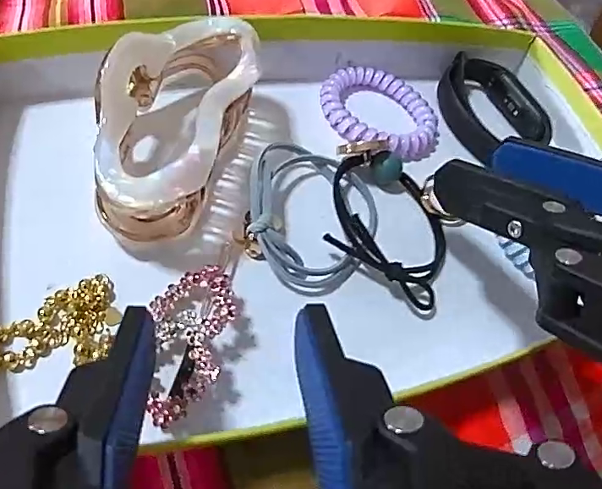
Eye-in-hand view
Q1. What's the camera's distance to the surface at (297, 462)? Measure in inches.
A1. 5.6

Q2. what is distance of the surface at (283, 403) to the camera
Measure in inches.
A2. 5.9

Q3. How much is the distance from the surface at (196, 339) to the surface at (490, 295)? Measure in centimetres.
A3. 11.0

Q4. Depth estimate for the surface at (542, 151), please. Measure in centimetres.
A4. 17.5

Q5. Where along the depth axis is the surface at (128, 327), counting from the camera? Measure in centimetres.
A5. 10.7

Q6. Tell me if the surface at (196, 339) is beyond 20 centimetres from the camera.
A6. no

